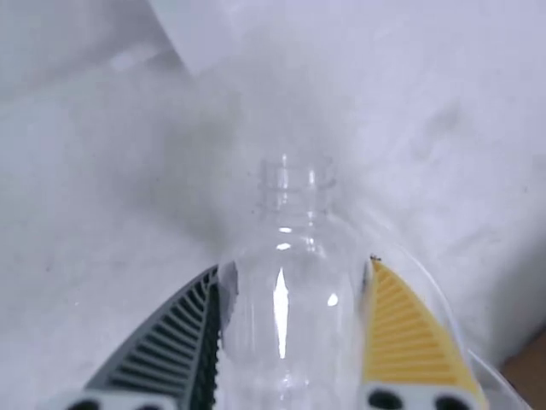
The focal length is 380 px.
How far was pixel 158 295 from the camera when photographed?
5.48 inches

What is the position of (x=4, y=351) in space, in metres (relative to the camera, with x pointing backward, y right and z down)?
(-0.137, -0.096, 0.052)

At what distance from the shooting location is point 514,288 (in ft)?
0.51

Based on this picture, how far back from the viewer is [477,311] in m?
0.16

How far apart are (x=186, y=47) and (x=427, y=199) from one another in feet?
0.33

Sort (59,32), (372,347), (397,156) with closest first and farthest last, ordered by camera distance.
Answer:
1. (372,347)
2. (59,32)
3. (397,156)

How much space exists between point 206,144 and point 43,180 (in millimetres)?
53

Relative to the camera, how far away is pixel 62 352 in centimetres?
14.0

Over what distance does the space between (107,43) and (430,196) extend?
121 millimetres

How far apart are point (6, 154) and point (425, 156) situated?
5.52 inches

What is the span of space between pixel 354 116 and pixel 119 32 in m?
0.08

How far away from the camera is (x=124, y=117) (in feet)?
0.41

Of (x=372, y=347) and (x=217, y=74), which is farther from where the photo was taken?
(x=217, y=74)

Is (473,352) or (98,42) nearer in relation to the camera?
(98,42)

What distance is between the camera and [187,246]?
0.447 feet

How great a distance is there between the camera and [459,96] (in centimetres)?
13.5

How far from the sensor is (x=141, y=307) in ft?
0.46

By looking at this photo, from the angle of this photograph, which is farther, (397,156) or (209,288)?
(397,156)

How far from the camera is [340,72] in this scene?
0.422 feet

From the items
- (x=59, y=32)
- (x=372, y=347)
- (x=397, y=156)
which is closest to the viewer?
(x=372, y=347)

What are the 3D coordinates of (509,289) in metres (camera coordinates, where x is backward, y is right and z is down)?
(-0.156, 0.095, 0.034)

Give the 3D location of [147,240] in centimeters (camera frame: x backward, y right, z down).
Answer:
(-13.4, -4.4, 1.2)
